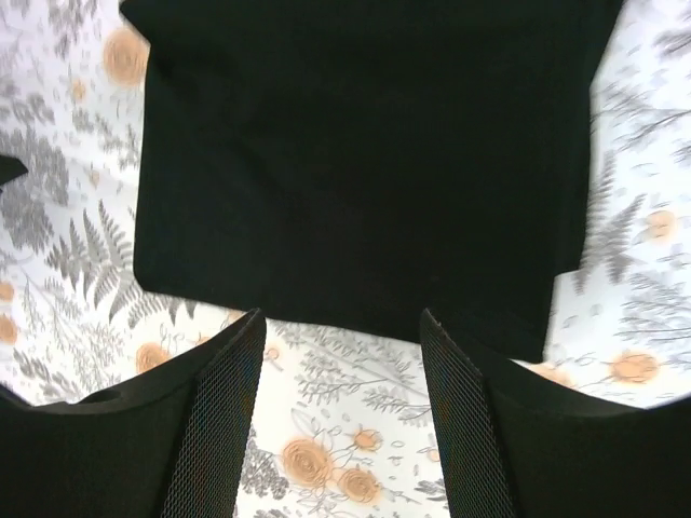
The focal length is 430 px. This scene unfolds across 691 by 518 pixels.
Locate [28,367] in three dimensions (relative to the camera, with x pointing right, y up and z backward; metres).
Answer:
(-0.301, -0.098, -0.398)

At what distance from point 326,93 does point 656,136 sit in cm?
17.8

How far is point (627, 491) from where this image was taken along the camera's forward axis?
0.145ft

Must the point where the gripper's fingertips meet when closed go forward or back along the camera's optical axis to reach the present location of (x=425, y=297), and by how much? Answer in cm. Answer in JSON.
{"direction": "forward", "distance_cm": 10.7}

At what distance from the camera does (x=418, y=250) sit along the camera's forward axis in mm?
254

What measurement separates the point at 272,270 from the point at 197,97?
12.4 cm

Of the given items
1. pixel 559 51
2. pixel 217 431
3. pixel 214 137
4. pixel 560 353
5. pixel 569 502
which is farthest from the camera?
pixel 214 137

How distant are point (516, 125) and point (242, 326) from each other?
183 mm

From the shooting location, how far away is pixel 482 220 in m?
0.238

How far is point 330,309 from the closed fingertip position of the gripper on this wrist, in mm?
130

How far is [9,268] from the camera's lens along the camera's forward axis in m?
0.382

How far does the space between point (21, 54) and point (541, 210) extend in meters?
0.402

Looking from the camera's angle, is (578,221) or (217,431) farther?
(578,221)

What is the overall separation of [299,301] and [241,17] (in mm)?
173

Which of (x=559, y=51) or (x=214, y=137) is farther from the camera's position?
(x=214, y=137)

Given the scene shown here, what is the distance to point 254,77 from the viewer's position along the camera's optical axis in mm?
255

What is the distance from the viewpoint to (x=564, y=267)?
232 millimetres

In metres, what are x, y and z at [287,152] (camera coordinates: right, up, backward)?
(-0.037, 0.070, -0.268)

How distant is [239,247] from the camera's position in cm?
29.2

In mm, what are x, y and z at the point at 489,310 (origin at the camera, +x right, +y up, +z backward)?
(83, -27, -244)

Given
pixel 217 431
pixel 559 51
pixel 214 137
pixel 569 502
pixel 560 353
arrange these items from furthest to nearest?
pixel 214 137 → pixel 560 353 → pixel 559 51 → pixel 217 431 → pixel 569 502

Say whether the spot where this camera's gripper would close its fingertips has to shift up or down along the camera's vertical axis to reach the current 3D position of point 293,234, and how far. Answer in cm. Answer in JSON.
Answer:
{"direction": "up", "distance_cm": 3.8}

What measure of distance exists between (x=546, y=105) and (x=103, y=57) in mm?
306

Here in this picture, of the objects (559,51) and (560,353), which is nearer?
(559,51)

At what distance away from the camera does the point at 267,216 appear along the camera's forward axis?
0.920 feet

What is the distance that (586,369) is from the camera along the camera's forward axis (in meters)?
0.244

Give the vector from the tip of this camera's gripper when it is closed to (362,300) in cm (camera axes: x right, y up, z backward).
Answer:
(1.2, -0.4, -12.1)
